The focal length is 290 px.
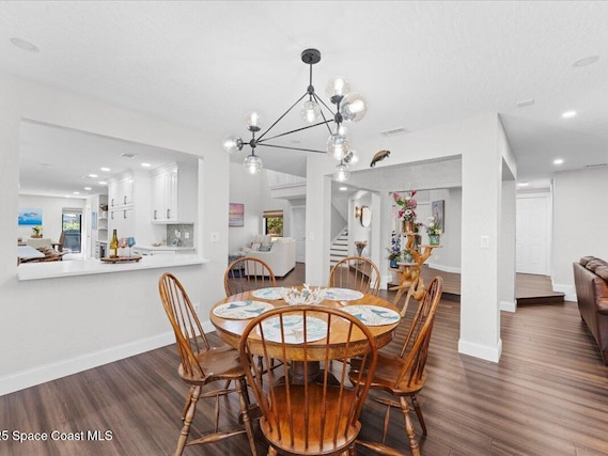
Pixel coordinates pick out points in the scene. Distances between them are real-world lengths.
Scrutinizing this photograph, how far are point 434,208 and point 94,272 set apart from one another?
334 inches

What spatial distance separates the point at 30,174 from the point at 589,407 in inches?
385

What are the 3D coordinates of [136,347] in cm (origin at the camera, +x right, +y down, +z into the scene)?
(-173, 124, 306)

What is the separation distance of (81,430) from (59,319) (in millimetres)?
1170

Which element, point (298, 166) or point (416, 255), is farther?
point (298, 166)

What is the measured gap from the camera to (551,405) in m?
2.12

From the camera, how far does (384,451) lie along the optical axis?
1444mm

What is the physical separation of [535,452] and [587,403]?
912 mm

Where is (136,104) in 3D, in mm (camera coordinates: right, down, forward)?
(-1625, -1205, 2874)

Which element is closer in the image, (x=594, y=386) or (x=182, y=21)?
(x=182, y=21)

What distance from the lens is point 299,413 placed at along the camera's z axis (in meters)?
1.33

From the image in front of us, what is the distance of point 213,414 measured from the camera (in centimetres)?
204

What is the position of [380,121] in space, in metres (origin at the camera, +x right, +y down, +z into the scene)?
(0.86, -1.18, 3.22)

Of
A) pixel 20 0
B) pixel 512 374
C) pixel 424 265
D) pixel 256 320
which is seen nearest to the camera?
pixel 256 320

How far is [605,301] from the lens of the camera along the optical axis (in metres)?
2.82

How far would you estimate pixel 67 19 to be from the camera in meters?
1.72

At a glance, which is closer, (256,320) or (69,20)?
(256,320)

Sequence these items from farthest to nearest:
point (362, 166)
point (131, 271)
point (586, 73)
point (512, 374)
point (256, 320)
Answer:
1. point (362, 166)
2. point (131, 271)
3. point (512, 374)
4. point (586, 73)
5. point (256, 320)

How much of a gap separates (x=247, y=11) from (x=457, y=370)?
3255 millimetres

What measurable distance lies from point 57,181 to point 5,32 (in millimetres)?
7211

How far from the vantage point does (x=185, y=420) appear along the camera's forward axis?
1.57 m

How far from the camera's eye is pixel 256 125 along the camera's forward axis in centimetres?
223

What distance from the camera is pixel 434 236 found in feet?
14.7
